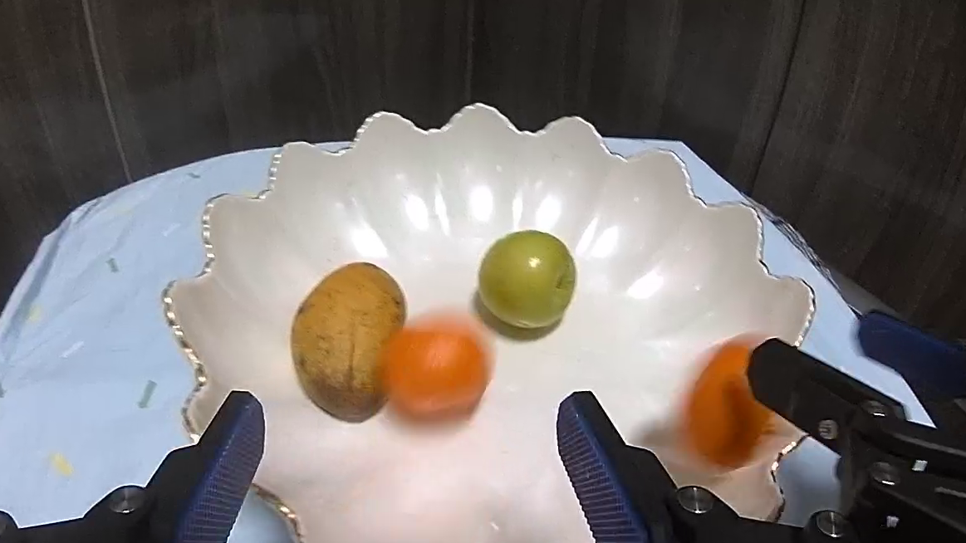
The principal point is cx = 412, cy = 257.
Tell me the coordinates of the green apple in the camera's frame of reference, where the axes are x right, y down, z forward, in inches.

(2.1, 0.2, 9.0)

